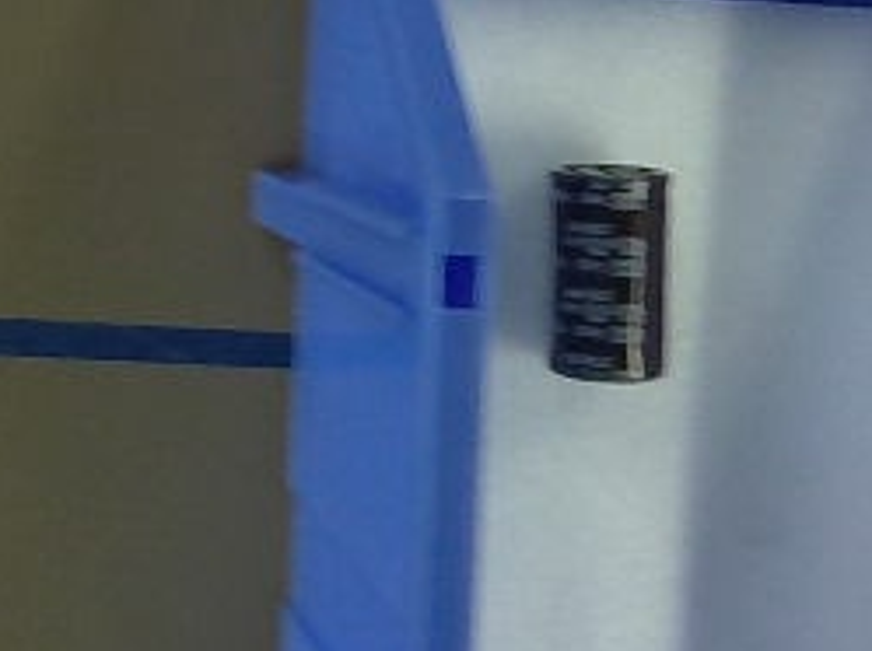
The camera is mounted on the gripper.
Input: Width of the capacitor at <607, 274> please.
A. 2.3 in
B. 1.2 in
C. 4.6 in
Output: B
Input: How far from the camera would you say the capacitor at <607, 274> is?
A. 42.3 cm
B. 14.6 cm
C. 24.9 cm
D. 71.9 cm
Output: A
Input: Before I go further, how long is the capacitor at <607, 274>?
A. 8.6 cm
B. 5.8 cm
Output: B
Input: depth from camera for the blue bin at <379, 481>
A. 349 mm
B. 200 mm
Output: A
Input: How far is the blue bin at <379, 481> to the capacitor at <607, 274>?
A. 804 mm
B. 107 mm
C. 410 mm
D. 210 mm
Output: B
